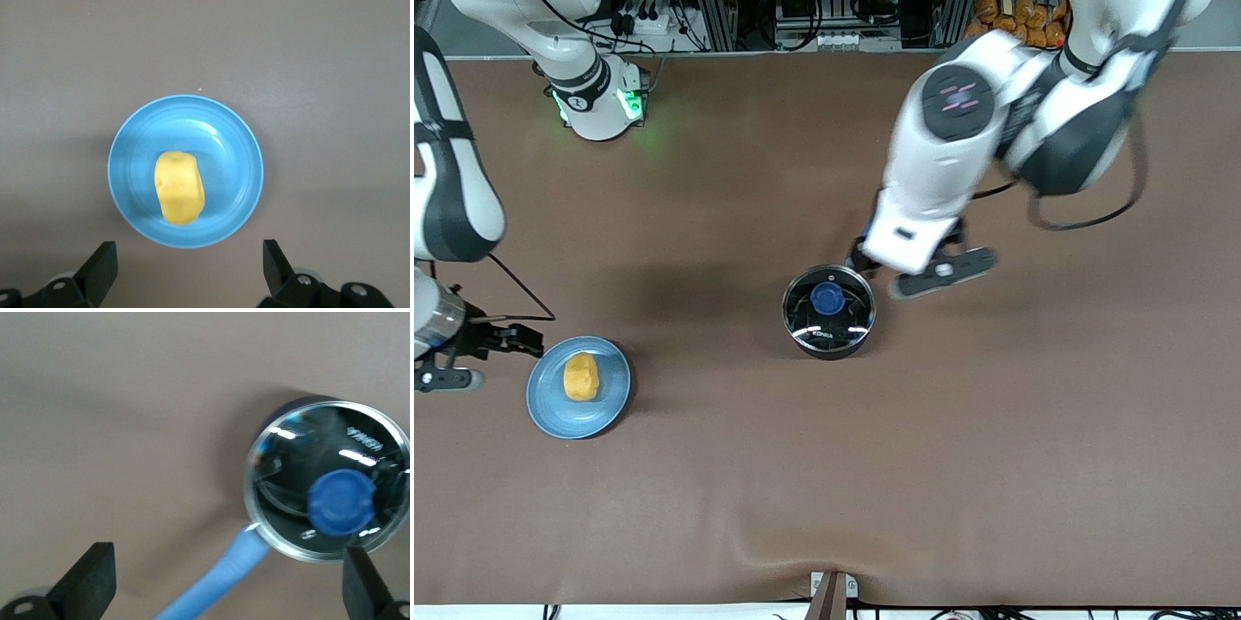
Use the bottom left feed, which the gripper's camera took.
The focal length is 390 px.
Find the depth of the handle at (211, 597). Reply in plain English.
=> The handle at (211, 597) has a depth from the camera of 397 mm.
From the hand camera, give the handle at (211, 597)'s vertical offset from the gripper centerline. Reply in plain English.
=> The up/down move of the end effector in its own frame that lines it up with the handle at (211, 597) is 139 mm down.
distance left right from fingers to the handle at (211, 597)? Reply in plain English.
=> The left/right gap between the gripper fingers and the handle at (211, 597) measures 34 mm left.
